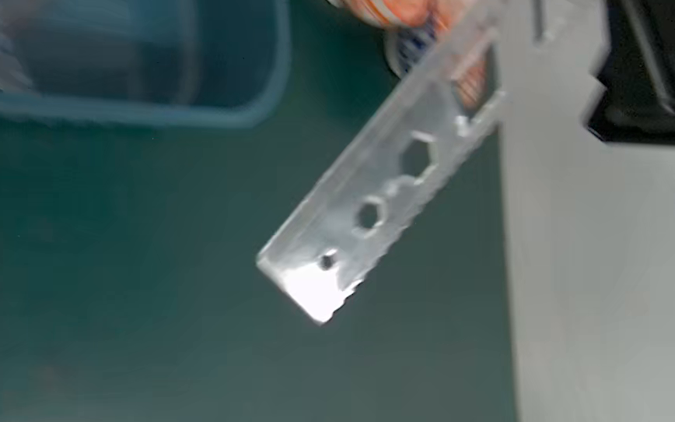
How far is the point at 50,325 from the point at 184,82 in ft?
0.495

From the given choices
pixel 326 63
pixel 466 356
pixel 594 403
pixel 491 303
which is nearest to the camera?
pixel 326 63

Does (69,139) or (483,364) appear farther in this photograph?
(483,364)

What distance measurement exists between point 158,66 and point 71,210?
0.095 metres

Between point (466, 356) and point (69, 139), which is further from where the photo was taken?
point (466, 356)

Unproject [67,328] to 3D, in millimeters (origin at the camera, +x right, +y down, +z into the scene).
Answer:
(-131, 53, 228)

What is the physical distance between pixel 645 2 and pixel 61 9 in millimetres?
230

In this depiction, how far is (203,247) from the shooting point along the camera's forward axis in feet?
1.005

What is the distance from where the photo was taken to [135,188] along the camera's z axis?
10.66 inches

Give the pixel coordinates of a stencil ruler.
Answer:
(378, 174)

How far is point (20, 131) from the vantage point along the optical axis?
0.221 metres

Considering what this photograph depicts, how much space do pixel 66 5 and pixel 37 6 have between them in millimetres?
16

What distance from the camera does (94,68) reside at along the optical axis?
0.254 meters

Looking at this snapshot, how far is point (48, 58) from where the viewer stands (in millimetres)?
234

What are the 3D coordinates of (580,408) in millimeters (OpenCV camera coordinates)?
(298, 241, 732)

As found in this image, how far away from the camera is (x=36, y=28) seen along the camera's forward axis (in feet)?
0.758

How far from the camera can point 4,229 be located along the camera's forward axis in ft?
0.686

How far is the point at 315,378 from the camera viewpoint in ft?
1.264
